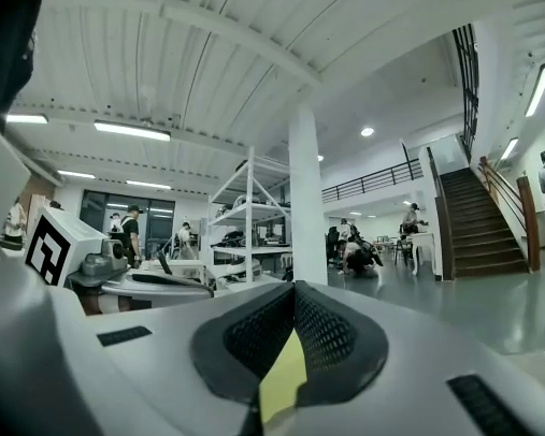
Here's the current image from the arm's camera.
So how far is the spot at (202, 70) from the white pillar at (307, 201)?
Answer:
About 1.93 m
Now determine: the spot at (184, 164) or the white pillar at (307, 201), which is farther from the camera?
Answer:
The spot at (184, 164)
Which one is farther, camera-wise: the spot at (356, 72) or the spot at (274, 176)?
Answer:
The spot at (274, 176)
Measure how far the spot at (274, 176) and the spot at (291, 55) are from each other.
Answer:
About 1.37 m
